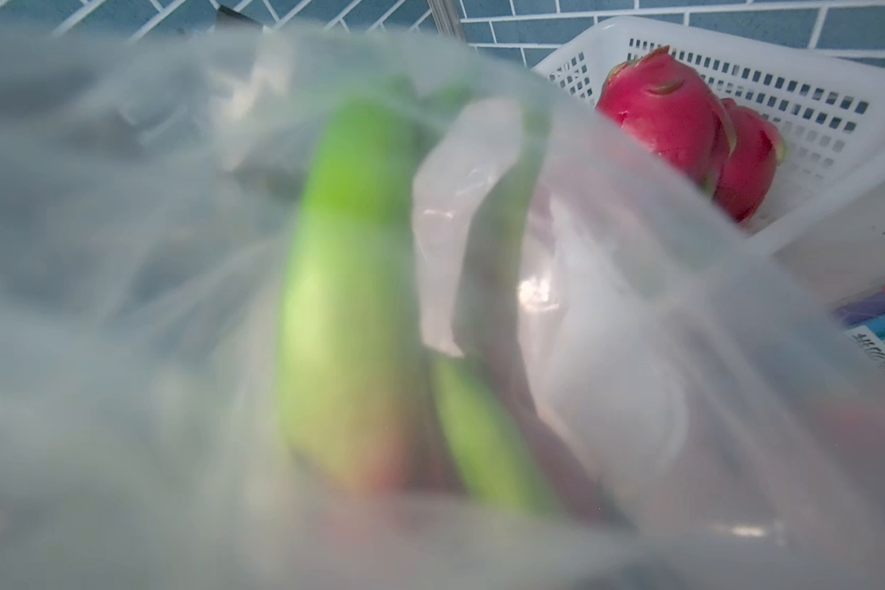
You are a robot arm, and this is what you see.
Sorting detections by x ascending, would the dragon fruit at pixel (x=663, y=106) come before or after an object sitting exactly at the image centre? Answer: After
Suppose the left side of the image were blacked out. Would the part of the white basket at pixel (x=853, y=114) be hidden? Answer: No
